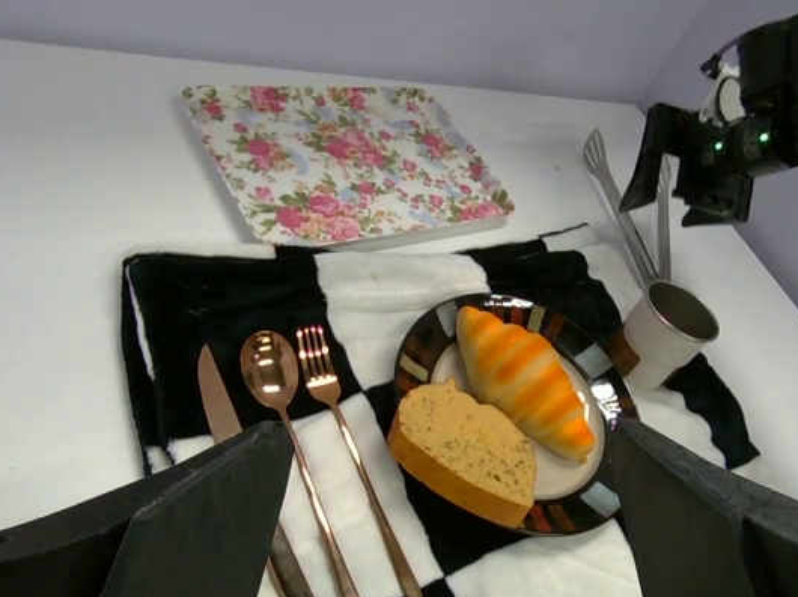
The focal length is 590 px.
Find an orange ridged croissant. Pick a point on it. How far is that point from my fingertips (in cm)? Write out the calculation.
Where the fingertips would meet: at (447, 433), depth ≈ 14.9 cm
Orange ridged croissant: at (523, 381), depth ≈ 45.4 cm
Ahead = object depth − fingertip depth = 45.4 − 14.9 = 30.5 cm
Right of the fingertips ≈ 4.6 cm
Down from the fingertips ≈ -0.7 cm
Distance = √(ahead² + right² + down²) = √(30.5² + 4.6² + (-0.7)²) = 30.9 cm
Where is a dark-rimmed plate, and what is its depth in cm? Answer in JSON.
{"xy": [584, 512], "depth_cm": 44.9}
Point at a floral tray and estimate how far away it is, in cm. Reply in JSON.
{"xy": [339, 163], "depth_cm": 59.5}
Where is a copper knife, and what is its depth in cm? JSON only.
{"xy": [295, 588], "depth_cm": 35.3}
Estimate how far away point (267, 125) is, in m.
0.583
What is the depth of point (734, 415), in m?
0.582
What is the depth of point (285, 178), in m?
0.553
